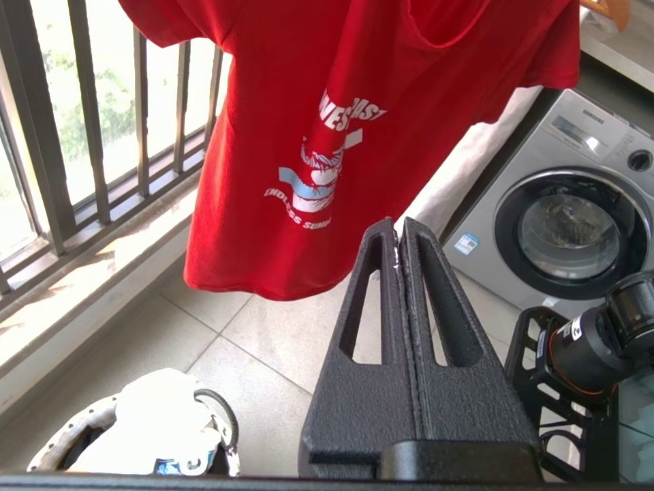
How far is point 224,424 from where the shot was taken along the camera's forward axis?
838mm

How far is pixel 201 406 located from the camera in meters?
0.850

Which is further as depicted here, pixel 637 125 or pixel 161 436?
pixel 637 125

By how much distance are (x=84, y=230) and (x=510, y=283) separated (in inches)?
53.97

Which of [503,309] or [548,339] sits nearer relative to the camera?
[548,339]

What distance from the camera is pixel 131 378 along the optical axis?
1.172m

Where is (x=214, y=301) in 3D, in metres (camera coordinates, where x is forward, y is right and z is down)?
(1.382, -0.344, 0.172)

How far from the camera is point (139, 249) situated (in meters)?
1.121

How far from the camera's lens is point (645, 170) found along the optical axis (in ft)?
3.780

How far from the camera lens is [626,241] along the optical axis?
125.2 cm

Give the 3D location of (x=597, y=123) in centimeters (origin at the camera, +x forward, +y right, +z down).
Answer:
(115.0, 73.6, -33.4)

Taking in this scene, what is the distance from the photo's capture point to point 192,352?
49.83 inches

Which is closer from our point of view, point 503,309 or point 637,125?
point 637,125

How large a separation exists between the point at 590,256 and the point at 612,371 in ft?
3.636

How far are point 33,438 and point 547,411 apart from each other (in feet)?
3.649

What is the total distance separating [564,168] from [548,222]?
11.29 inches

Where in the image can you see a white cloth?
[152,422]

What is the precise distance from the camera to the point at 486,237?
1.528 m

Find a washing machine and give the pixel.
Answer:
[603, 204]
